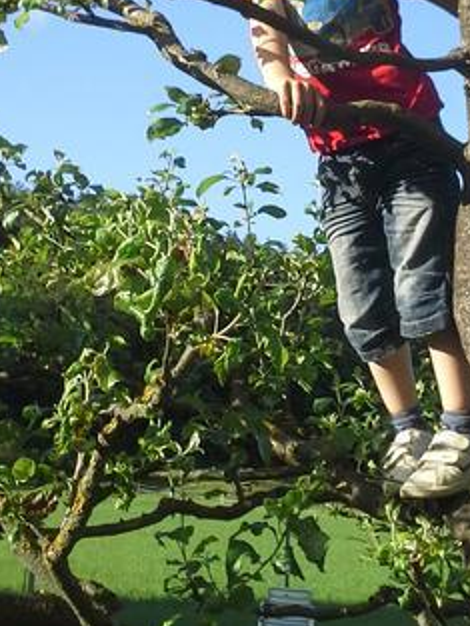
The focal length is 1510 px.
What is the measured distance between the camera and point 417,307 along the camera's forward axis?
3.30 m

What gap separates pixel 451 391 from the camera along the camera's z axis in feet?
10.9

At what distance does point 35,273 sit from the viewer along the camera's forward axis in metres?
3.77

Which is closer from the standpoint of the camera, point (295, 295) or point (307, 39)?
point (307, 39)

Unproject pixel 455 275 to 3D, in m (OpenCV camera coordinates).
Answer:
(0.45, -0.08, 3.07)

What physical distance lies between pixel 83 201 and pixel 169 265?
1154 millimetres

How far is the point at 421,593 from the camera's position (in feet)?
9.51

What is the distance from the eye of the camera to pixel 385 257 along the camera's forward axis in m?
3.51

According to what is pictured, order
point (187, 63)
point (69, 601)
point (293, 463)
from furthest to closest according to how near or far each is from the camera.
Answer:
point (293, 463) > point (187, 63) > point (69, 601)

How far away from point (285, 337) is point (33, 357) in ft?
2.27

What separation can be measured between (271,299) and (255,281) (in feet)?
1.07

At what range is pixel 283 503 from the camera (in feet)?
9.74

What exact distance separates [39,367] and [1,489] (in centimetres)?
97

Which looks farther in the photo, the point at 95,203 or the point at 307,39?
the point at 95,203

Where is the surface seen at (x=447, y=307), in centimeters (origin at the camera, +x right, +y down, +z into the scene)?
(46, -1, 329)

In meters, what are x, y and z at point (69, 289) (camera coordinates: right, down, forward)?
(-0.39, -0.06, 3.58)

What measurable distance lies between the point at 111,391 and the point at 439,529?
0.74 meters

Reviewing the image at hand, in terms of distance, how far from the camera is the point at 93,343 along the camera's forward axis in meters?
3.41

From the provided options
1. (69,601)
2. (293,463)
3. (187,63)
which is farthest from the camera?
(293,463)

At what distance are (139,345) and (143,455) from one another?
642mm

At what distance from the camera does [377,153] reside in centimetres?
345

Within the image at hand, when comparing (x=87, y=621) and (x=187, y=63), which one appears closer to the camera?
(x=87, y=621)

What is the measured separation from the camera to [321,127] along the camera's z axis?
2.91 metres
